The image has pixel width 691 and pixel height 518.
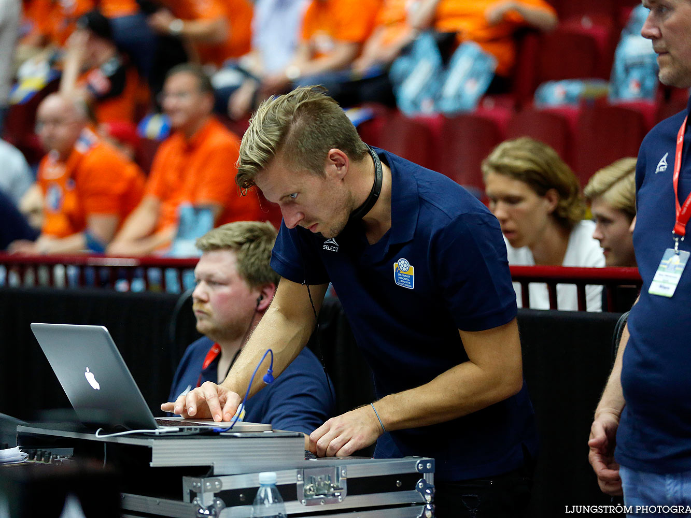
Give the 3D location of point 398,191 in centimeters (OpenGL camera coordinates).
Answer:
(11, 15, -380)

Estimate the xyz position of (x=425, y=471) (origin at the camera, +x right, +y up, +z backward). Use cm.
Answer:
(16, -44, -360)

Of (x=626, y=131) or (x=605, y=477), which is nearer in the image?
(x=605, y=477)

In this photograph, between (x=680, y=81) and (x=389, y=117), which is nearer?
(x=680, y=81)

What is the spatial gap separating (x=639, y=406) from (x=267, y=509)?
729 mm

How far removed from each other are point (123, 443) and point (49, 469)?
1.08 feet

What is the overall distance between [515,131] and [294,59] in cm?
375

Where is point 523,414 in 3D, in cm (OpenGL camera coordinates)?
(40, -35, -396)

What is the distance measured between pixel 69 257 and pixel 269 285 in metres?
2.87

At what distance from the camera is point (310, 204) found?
3.69 metres

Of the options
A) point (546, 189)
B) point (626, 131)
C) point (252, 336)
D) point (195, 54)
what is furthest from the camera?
point (195, 54)

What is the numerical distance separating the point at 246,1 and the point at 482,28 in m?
4.17

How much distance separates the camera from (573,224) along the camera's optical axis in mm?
6472

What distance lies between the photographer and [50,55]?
16150mm

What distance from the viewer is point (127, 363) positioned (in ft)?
24.0

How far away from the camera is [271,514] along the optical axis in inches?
127

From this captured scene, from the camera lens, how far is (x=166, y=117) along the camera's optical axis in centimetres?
1325

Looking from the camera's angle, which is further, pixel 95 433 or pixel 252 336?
pixel 252 336

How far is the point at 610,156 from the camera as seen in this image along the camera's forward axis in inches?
329

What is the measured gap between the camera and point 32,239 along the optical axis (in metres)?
11.3

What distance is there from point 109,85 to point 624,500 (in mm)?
10070

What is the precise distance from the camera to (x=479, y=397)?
142 inches

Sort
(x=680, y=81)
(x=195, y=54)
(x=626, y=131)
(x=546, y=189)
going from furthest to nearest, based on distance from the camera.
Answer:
(x=195, y=54) > (x=626, y=131) > (x=546, y=189) > (x=680, y=81)
